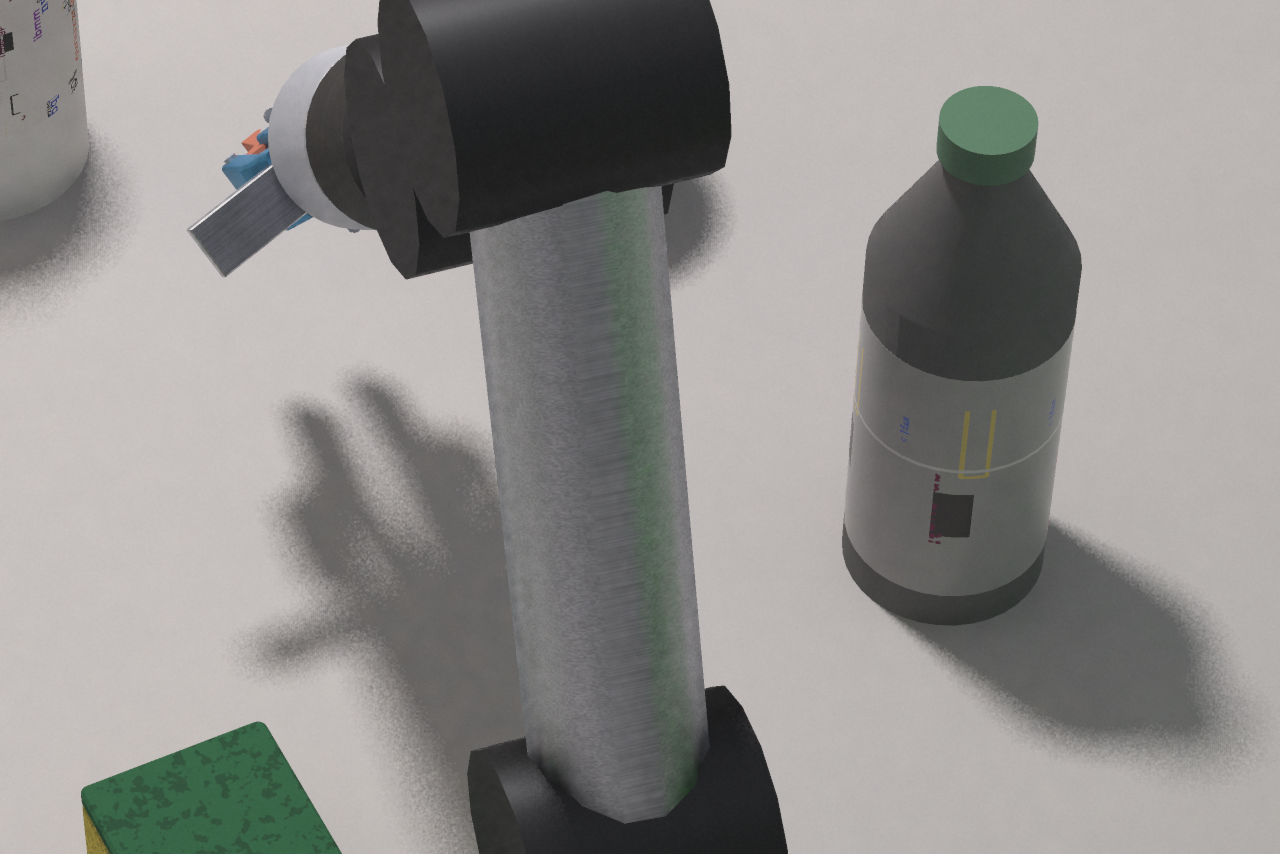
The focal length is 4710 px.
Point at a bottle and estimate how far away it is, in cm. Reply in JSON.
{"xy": [961, 374], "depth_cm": 145.5}
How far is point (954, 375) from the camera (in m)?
1.456
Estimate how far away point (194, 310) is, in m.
1.633
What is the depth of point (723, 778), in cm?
130.4
